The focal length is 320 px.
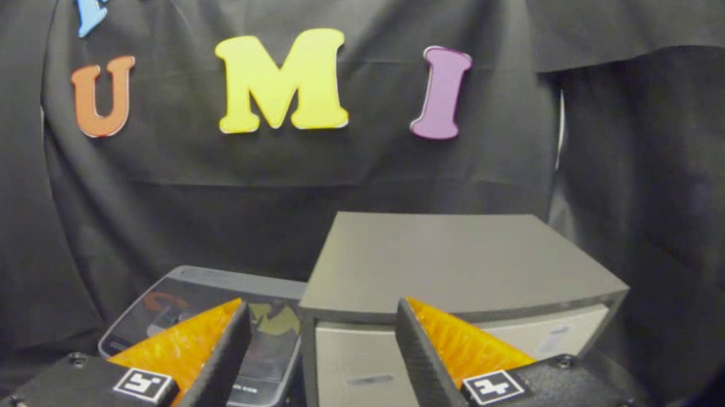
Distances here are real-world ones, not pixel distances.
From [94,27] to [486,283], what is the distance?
145.6cm

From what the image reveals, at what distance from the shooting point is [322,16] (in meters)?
0.71

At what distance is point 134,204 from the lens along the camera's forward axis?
2.908 ft

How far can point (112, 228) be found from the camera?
0.89 meters

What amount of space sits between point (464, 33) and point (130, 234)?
133.2 cm

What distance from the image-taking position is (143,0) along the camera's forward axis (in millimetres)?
649

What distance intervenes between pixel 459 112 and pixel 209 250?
0.92 meters

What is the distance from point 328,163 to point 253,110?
274mm

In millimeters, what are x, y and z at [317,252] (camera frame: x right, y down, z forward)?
(-134, 175, 950)

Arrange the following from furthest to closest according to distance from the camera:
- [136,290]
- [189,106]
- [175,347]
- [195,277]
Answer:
[136,290] > [189,106] > [195,277] > [175,347]

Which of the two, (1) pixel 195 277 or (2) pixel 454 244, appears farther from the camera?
(1) pixel 195 277

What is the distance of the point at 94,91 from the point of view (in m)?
0.74

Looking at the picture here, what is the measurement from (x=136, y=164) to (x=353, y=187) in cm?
71.9

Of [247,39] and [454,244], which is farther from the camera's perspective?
[247,39]

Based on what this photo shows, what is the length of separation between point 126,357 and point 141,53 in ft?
3.60

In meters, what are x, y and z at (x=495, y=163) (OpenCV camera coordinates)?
(0.384, -0.123, 0.845)

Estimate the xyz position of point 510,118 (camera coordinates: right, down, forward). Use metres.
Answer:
(0.422, -0.260, 0.785)

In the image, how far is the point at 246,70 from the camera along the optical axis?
75.3 centimetres

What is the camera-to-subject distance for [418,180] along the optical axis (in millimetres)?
886

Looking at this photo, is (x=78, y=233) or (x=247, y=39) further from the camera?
(x=78, y=233)

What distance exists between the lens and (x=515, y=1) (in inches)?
26.34

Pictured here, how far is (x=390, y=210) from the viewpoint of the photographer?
91.5 cm

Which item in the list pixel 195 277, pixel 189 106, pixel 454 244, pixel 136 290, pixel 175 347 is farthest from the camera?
pixel 136 290
